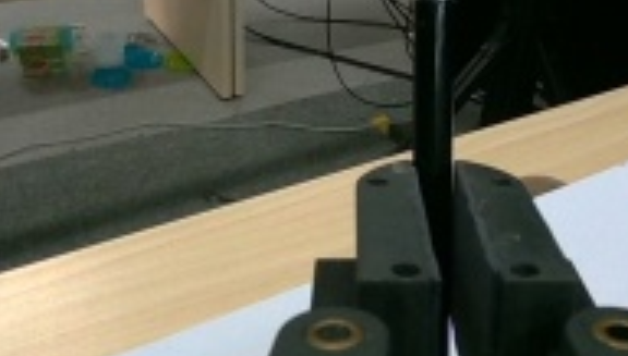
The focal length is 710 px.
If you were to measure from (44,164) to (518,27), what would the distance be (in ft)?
3.40

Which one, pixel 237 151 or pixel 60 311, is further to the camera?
pixel 237 151

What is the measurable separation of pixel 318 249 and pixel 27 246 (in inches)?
43.83

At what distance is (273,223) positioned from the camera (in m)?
0.42

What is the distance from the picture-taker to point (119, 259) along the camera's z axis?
1.280 ft

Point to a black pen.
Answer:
(430, 158)

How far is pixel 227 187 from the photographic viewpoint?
1.55 meters

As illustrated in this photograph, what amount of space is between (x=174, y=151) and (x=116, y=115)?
0.21 m

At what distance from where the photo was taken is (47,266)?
38.4 centimetres

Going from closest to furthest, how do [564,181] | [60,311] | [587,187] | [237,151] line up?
1. [60,311]
2. [587,187]
3. [564,181]
4. [237,151]

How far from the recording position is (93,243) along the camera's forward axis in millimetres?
1394

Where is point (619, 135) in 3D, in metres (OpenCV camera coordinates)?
(0.232, -0.032, 0.519)

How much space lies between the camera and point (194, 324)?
0.35m

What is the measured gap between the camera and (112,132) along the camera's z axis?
168.8cm

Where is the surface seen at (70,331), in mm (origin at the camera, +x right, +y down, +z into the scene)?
(-115, 73, 350)

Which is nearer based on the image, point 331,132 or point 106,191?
point 106,191

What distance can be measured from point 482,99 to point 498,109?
4.2 centimetres

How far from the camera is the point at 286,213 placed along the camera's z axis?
1.398 ft
